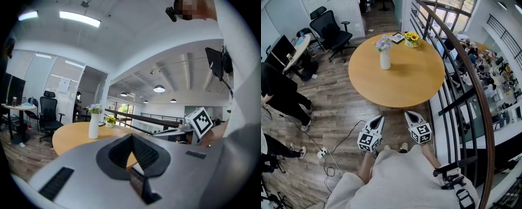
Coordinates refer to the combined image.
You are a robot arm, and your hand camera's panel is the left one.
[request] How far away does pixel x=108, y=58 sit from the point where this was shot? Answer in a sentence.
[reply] I'd estimate 201 centimeters.
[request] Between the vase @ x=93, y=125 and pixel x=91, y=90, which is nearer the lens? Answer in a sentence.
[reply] The vase @ x=93, y=125 sits closer.
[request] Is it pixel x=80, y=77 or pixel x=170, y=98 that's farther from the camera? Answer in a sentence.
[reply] Pixel x=170, y=98 is further.
